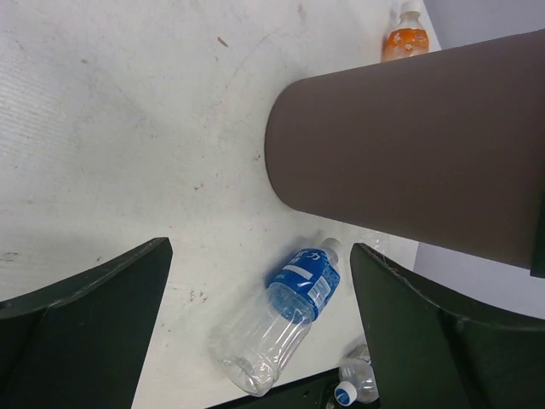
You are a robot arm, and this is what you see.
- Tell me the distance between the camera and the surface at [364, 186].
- ~28.6 cm
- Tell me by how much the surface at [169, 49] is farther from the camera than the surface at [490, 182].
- ~4.3 cm
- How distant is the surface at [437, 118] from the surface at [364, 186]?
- ~7.8 cm
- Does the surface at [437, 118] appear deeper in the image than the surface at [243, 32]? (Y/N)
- N
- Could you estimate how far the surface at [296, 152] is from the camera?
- ~32.6 cm
